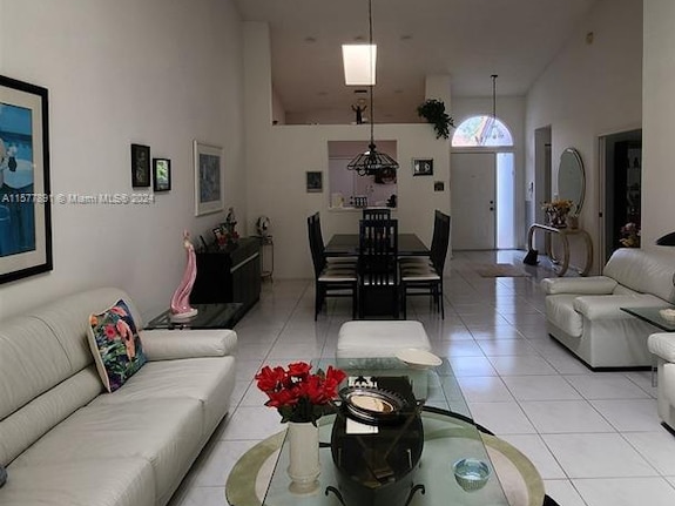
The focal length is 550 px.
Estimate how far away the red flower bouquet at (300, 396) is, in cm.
189.3
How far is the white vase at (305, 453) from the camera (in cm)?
190.4
